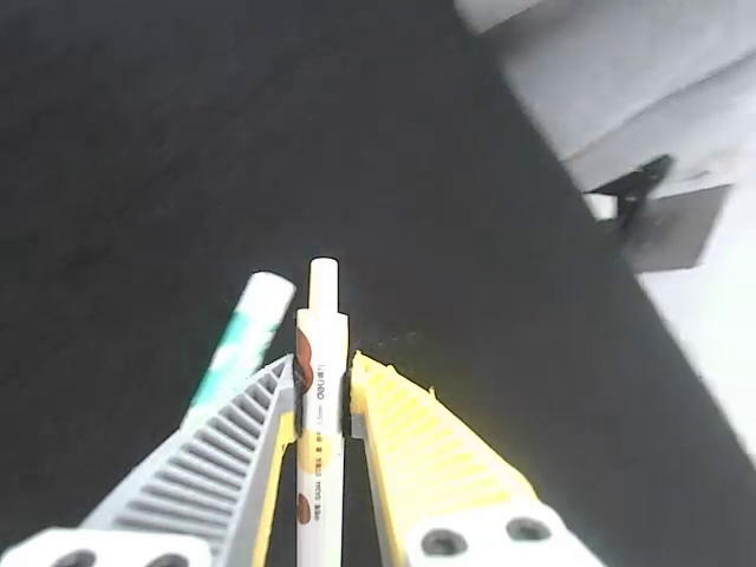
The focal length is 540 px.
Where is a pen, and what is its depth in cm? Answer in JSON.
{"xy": [323, 353], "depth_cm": 13.3}
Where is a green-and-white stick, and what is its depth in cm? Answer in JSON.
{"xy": [242, 337], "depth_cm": 25.9}
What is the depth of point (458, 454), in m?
0.10
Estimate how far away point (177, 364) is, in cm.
25.1
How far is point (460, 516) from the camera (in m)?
0.08
